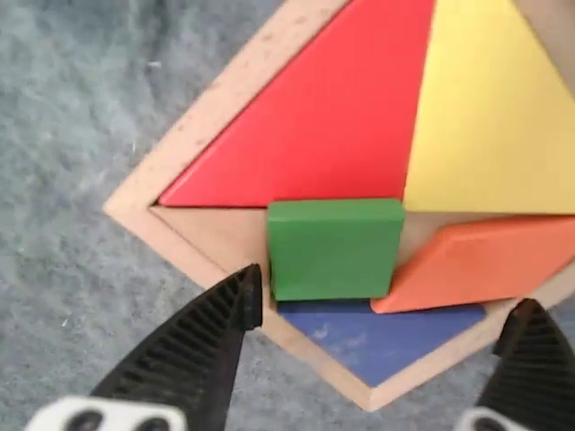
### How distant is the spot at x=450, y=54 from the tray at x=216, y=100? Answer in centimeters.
About 6.2 centimeters.

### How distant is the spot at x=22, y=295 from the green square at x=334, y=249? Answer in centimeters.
About 11.1 centimeters.

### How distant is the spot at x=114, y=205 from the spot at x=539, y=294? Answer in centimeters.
About 14.2 centimeters.

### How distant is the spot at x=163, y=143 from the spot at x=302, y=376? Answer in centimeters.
About 10.2 centimeters.

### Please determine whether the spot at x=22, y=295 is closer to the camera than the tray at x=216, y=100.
No.

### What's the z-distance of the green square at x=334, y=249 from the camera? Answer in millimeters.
About 121 millimeters.

